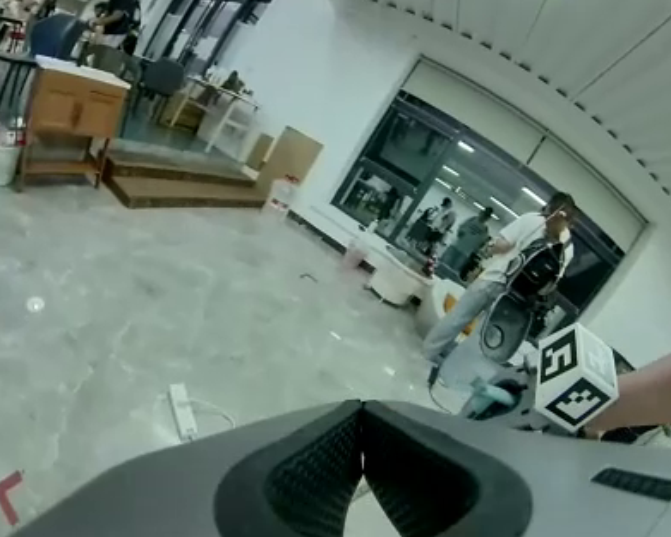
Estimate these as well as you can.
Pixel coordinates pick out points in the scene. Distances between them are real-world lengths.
### How far is point (237,127) located from point (284,139)?
0.58 m.

### Based on this photo, what's the distance between point (400,107) and point (489,90)?
1.07 m.

### How far back from the lens is point (284,139)?
3.10 m.

### Compute the depth of point (237,127) in camera coordinates.
2.89 m.

